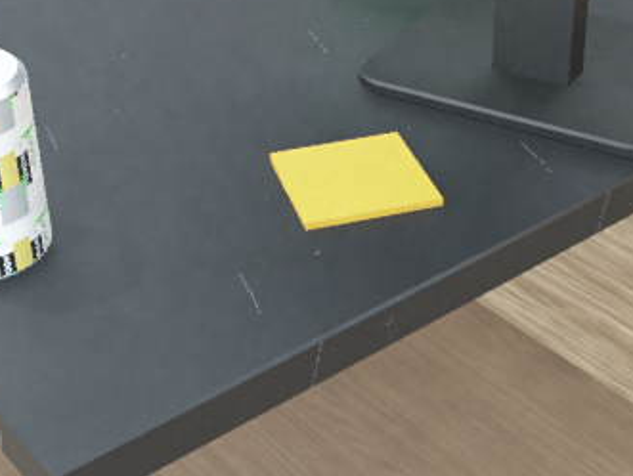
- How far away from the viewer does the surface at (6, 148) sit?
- 27.0 inches.
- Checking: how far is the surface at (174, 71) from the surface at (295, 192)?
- 7.5 inches.
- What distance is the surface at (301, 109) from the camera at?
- 34.4 inches.
